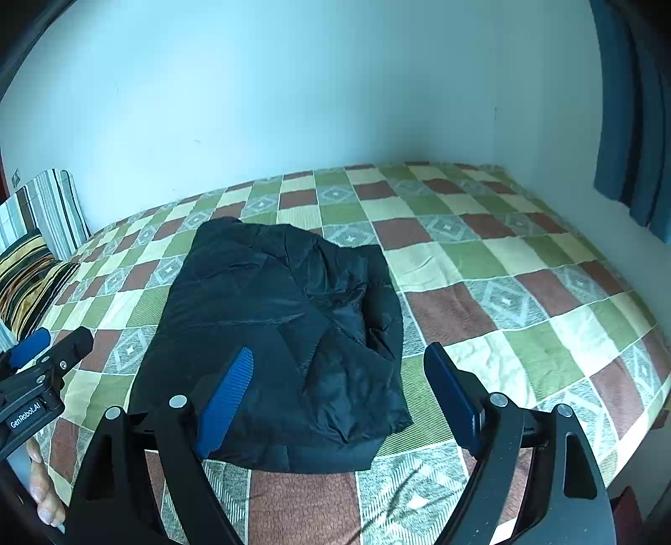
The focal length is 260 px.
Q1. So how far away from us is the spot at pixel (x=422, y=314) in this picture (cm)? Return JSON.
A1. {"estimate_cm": 31.9}

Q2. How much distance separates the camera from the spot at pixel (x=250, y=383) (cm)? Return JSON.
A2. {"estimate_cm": 16.6}

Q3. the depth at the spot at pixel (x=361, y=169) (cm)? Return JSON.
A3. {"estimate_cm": 74.9}

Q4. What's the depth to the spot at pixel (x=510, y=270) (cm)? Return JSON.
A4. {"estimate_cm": 36.2}

